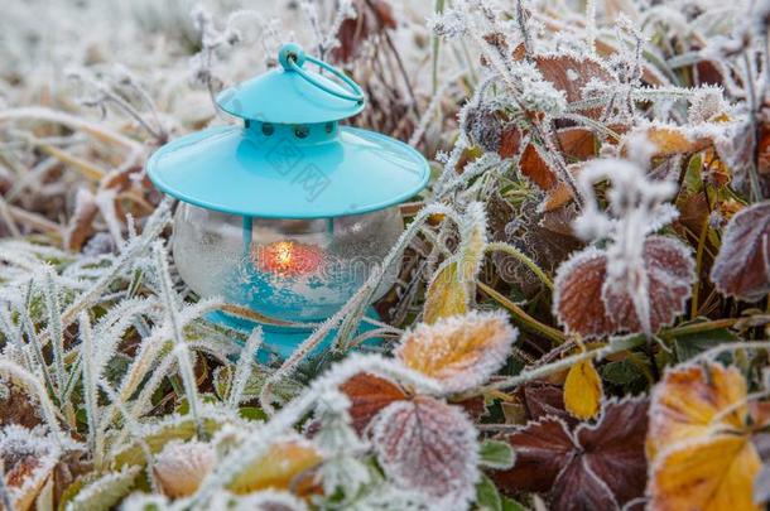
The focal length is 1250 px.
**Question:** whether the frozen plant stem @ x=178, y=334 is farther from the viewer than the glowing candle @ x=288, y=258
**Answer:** no

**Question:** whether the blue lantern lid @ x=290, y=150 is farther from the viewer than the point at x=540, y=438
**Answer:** yes

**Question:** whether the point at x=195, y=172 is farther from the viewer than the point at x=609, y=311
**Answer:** yes

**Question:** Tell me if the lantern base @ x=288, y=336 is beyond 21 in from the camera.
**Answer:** yes

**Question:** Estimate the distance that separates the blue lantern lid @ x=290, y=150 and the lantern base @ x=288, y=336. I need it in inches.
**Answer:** They're about 4.3 in apart.

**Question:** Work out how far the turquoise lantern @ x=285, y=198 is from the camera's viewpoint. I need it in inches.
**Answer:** Around 24.9 in.

